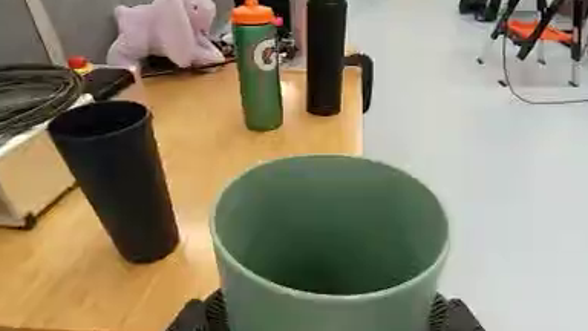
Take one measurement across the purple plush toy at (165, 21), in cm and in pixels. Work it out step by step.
Real size ≈ 22.3 cm
Edge pixels: (117, 21), (212, 21)
Size in the image = 212 − 117 = 95 px
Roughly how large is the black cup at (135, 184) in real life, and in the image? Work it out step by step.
Real size ≈ 17.8 cm
Edge pixels: (87, 104), (173, 249)
Size in the image = √((173 − 87)² + (249 − 104)²) = 169 px
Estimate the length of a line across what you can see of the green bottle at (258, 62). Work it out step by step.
Real size ≈ 6.9 cm
Edge pixels: (238, 64), (278, 61)
Size in the image = √((278 − 238)² + (64 − 61)²) = 40 px
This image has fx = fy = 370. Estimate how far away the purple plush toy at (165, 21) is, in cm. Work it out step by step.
Depth = focal length × real size / size in the image = 370 × 22.3 / 95 = 86.9 cm
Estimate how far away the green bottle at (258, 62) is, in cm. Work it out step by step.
Depth = focal length × real size / size in the image = 370 × 6.9 / 40 = 63.8 cm
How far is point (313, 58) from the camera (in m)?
0.711
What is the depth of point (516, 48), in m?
3.741
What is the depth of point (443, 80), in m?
3.015
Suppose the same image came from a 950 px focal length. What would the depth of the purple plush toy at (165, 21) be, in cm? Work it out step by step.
Depth = focal length × real size / size in the image = 950 × 22.3 / 95 = 223.0 cm
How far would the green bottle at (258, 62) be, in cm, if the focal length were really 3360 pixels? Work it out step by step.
Depth = focal length × real size / size in the image = 3360 × 6.9 / 40 = 579.6 cm
